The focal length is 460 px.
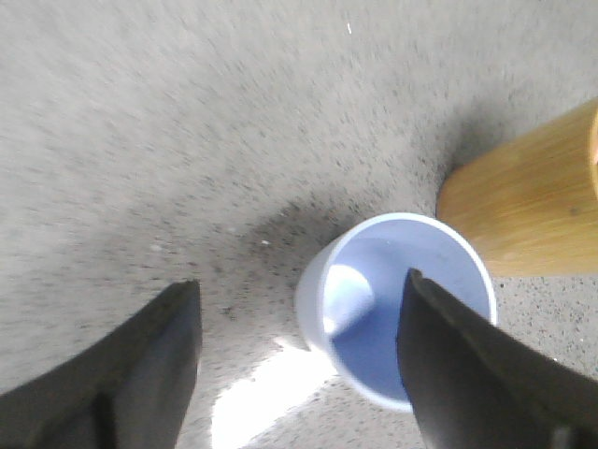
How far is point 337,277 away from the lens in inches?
11.19

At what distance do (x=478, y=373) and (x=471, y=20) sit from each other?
0.33 m

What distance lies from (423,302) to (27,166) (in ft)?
0.81

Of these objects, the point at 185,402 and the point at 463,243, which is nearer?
the point at 185,402

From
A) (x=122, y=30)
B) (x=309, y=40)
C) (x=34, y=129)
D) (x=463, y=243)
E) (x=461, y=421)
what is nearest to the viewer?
(x=461, y=421)

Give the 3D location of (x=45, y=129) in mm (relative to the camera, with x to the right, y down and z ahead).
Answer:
(-149, -43, 270)

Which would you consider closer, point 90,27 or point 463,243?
point 463,243

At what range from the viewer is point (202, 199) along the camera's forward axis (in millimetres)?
281

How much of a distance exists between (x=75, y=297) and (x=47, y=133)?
9.7cm

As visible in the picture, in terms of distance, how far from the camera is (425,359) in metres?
0.10

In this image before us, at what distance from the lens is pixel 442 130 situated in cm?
32.5

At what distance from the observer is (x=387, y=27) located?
330 millimetres

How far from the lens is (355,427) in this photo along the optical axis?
0.902 feet

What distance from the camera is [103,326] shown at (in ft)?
0.84

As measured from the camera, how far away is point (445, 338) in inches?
3.63

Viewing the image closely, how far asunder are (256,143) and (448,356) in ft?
0.73

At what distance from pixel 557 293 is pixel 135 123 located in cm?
30.1

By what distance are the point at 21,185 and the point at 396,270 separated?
216 mm

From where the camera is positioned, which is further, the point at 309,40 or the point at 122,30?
the point at 309,40

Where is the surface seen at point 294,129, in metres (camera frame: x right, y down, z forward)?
(-0.003, -0.049, 0.302)

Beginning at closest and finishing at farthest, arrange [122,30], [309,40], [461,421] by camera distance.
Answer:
[461,421], [122,30], [309,40]

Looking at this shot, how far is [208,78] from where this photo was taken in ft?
0.97

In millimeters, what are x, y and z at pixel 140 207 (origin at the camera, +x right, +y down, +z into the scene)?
(-95, 2, 273)
